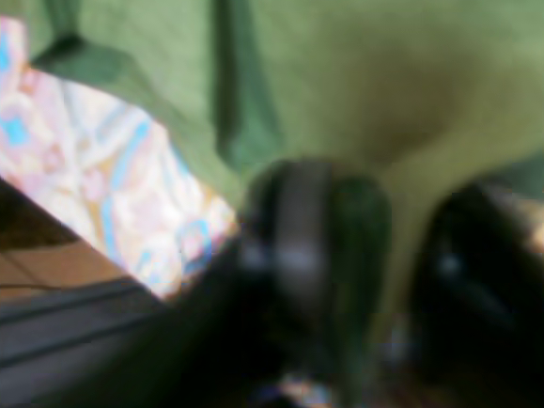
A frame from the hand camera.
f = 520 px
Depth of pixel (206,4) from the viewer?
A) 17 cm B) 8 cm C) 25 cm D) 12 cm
D
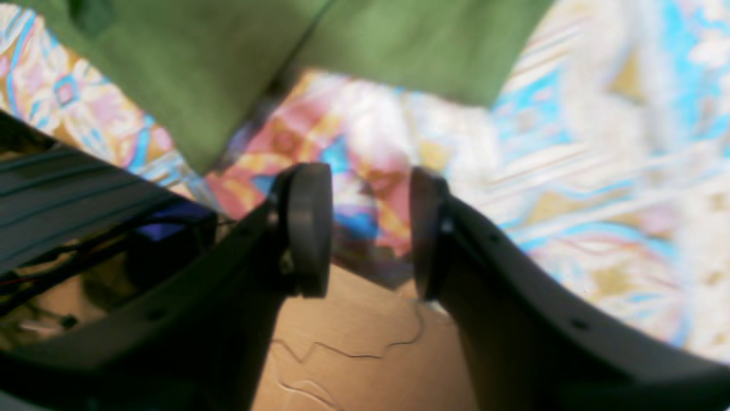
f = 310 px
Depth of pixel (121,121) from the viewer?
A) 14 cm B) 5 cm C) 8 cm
A
